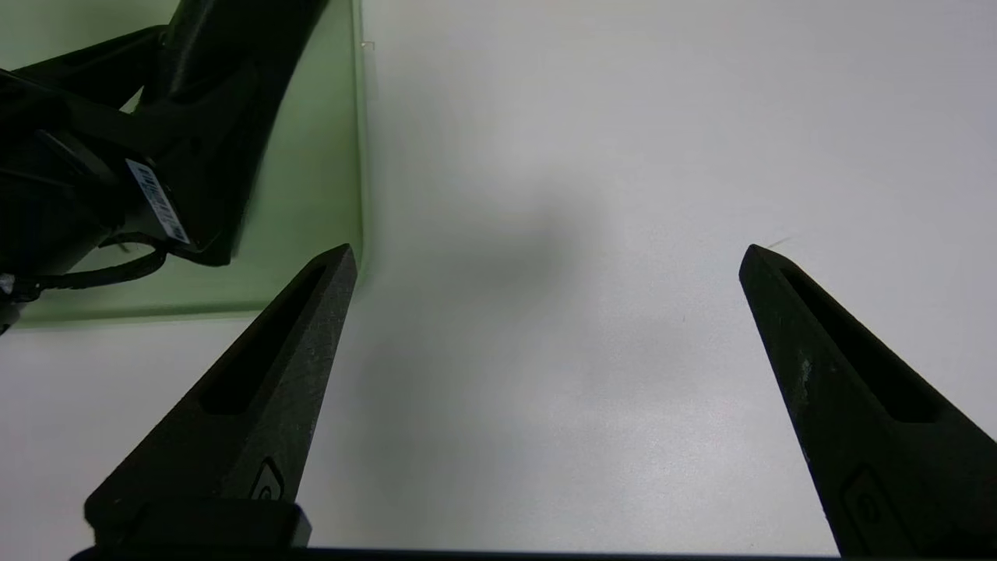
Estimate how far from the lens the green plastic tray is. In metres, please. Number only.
0.26
